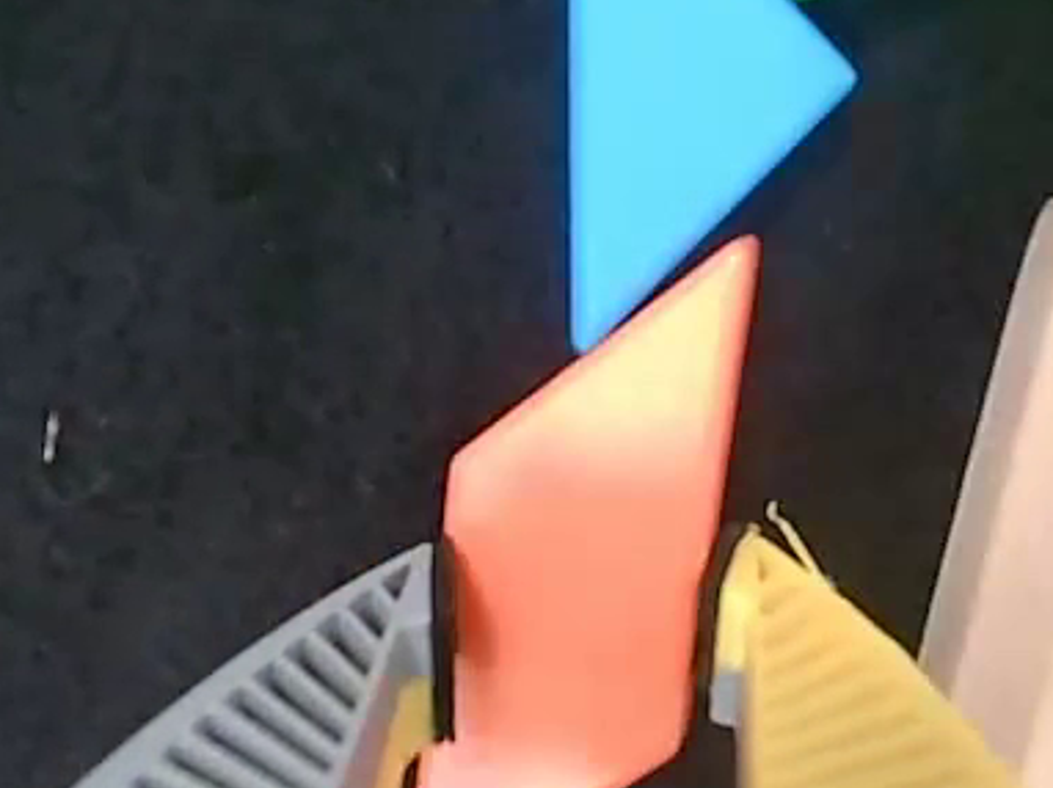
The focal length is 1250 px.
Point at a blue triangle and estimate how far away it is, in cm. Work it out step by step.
Position in the image: (673, 64)
Edges: (570, 67), (851, 65)
Apparent span = sqrt((851 - 570)^2 + (67 - 65)^2) = 281 px
Real span: about 2.3 cm
Distance = focal length * real span / apparent span = 1250 * 2.3 / 281 = 10.2 cm
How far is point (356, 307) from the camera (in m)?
0.11
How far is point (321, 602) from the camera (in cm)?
12.0
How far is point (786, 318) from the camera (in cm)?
11.5
